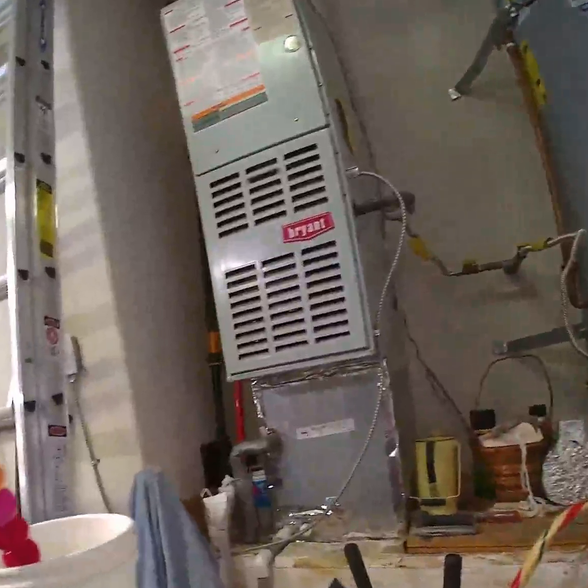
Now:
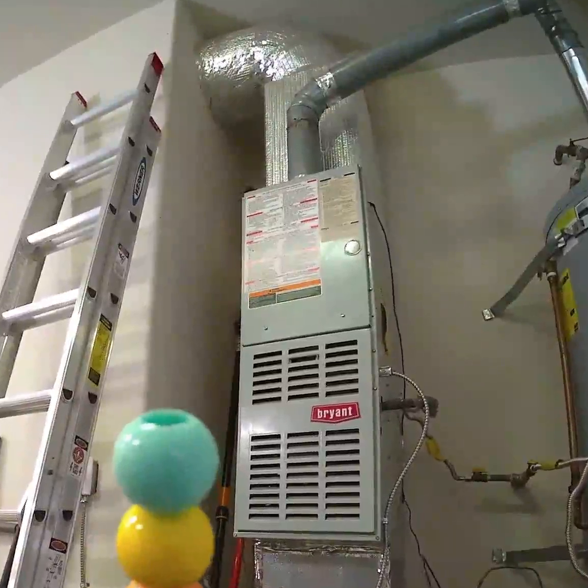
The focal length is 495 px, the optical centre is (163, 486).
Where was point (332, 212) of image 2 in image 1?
[261, 9]
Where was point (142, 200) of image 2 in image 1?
[51, 44]
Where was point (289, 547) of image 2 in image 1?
[286, 380]
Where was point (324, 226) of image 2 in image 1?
[256, 26]
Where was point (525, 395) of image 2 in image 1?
[506, 174]
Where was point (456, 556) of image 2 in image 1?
[457, 354]
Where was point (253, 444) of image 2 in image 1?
[229, 281]
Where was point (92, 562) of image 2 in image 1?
[96, 438]
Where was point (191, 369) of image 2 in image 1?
[149, 214]
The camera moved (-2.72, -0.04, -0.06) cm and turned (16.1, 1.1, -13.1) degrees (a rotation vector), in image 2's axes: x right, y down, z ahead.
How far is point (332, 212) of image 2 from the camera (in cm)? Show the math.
Same point in image 1: (261, 9)
Lens distortion: too large to triangulate
Estimated depth ≈ 126.4 cm
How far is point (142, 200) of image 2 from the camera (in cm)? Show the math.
Same point in image 1: (51, 44)
Lens distortion: too large to triangulate
Estimated depth ≈ 147.6 cm
